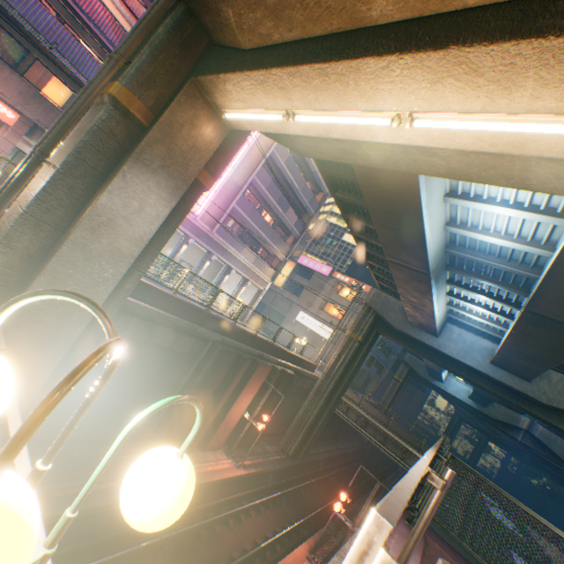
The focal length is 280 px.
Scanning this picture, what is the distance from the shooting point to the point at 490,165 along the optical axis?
16.4 ft

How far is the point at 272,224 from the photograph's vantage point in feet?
104

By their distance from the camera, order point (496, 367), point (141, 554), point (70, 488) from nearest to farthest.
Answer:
point (70, 488)
point (141, 554)
point (496, 367)

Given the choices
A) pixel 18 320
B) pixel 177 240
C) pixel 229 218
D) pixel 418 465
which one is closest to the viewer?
pixel 418 465

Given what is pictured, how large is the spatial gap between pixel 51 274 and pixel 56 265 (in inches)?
8.9

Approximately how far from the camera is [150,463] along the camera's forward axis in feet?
3.61

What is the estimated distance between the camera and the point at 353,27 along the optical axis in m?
4.29

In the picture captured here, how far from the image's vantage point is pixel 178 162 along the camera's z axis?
23.9 feet

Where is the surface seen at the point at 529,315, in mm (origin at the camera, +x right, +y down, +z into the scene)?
(9122, 1219, 10406)

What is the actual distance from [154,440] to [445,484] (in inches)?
574

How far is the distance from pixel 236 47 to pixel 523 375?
2173 cm

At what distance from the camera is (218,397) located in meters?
15.7

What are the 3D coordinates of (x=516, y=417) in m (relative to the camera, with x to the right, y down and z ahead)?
(29.85, 17.19, 35.84)

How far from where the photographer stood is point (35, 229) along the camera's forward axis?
6.11 metres

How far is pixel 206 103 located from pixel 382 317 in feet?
66.1

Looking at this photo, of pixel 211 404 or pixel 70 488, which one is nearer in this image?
pixel 70 488

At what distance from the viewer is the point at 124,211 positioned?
6832 mm

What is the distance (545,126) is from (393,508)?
438cm

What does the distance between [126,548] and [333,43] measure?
16.0 metres

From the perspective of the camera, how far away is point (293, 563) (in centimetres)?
1259

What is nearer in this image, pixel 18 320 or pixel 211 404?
pixel 18 320

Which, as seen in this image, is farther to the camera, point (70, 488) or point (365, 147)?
point (70, 488)

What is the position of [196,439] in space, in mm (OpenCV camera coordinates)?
(-4639, 8581, 15383)
